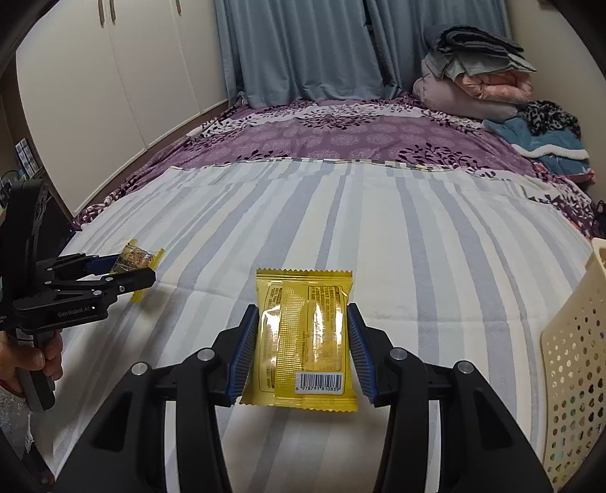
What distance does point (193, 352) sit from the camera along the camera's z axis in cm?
17.7

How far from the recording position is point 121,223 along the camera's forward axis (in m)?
0.407

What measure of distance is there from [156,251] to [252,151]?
1.792 feet

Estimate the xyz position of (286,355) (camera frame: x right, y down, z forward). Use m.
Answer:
(-0.007, 0.047, 0.097)

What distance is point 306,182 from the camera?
38.1 centimetres

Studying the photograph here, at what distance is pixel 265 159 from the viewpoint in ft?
2.074

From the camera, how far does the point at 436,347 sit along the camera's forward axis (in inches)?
5.83

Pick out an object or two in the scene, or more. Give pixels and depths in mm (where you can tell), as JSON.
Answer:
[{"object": "cream perforated basket", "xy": [576, 364]}, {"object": "yellow foil snack packet", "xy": [305, 334], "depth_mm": 104}, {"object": "cookie packet", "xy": [135, 258], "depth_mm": 187}]

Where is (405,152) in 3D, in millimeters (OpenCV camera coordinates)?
(299, -284, 588)

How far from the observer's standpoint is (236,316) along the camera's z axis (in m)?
0.200

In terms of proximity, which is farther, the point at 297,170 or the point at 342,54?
the point at 342,54

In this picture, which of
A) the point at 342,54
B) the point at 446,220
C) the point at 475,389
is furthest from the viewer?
the point at 342,54

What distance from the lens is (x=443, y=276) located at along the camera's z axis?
19.5 centimetres

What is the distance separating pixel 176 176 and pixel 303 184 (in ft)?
1.707

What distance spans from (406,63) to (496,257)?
138.3 cm

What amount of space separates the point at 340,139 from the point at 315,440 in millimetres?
757

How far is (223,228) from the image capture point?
31.2 centimetres

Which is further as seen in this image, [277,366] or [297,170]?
[297,170]
